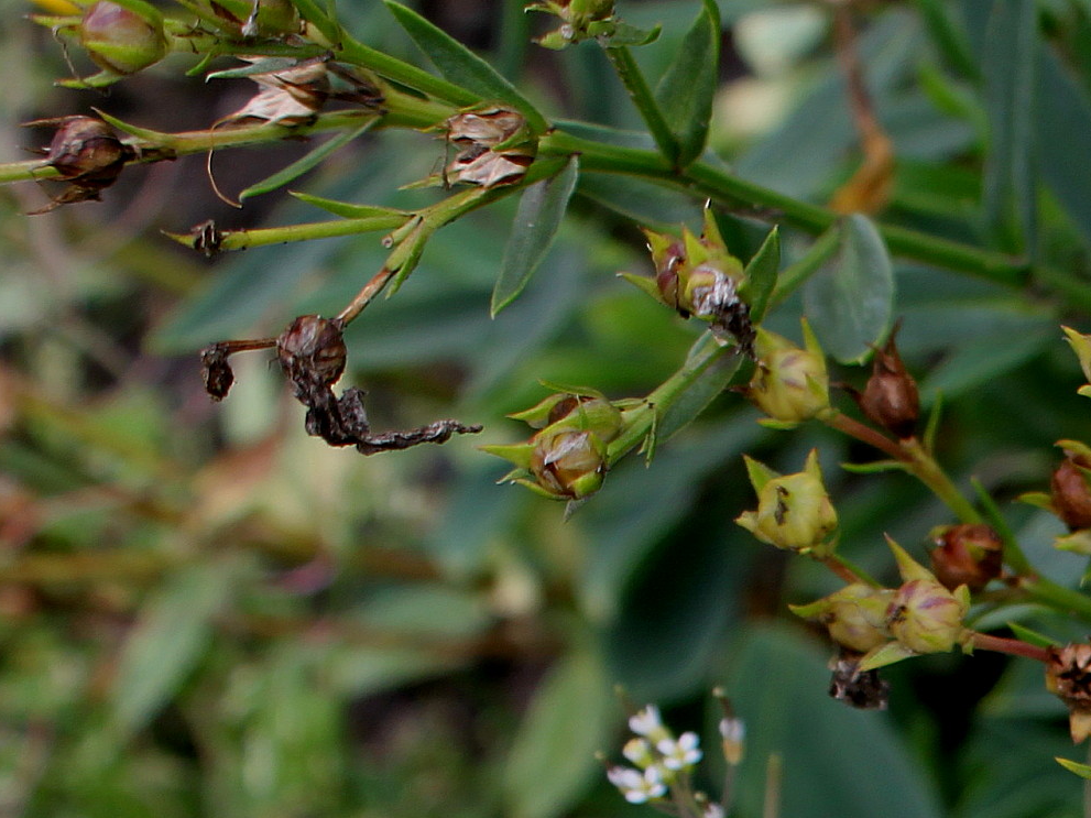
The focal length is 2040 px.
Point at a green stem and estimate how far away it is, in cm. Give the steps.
Position in the image: (299, 232)
Opposite edges: (175, 241), (407, 219)
Size in the image = √((407 − 175)² + (241 − 219)²) = 233 px
Real size ≈ 1.6 cm
Depth = focal length × real size ÷ size in the image = 2040 × 1.6 ÷ 233 = 14.0 cm
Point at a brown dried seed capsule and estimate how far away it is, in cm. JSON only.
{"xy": [891, 392], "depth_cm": 16.2}
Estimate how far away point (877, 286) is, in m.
0.173
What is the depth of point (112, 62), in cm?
14.2
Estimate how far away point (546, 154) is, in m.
0.156
